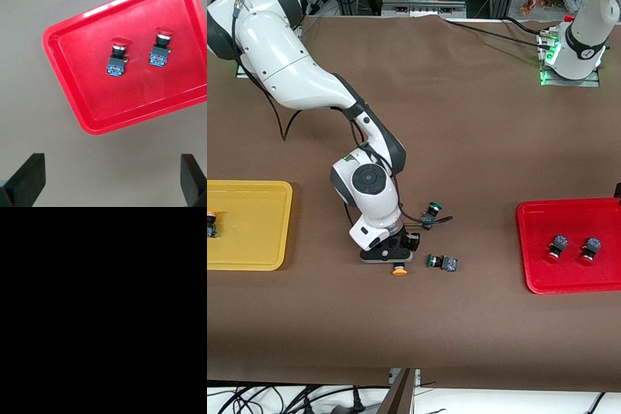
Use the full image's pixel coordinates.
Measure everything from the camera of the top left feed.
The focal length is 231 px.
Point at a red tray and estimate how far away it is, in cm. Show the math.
Position in the image: (79, 31)
Edge pixels: (112, 1), (159, 115)
Size in pixels = sqrt((159 - 112)^2 + (115 - 1)^2) = 123 px
Actual size ≈ 26.0 cm
Distance from the camera = focal length * actual size / size in pixels = 231 * 26.0 / 123 = 48.8 cm
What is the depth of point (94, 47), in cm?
50.5
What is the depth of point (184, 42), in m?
0.489
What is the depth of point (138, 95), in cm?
52.7
